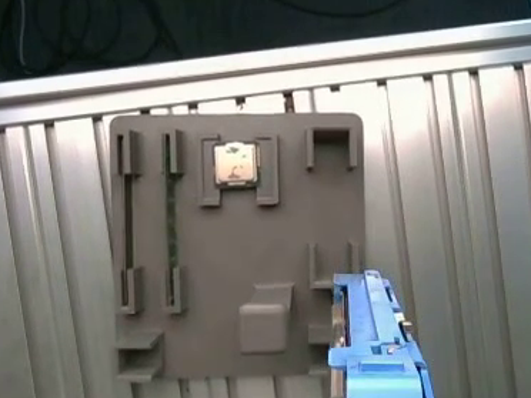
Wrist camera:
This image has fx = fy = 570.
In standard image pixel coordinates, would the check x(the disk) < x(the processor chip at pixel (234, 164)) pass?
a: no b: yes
a
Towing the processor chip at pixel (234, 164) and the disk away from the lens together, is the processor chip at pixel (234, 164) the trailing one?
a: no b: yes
a
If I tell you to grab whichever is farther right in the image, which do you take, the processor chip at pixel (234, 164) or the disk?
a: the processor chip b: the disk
b
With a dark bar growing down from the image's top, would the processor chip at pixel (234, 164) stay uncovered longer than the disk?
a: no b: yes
a
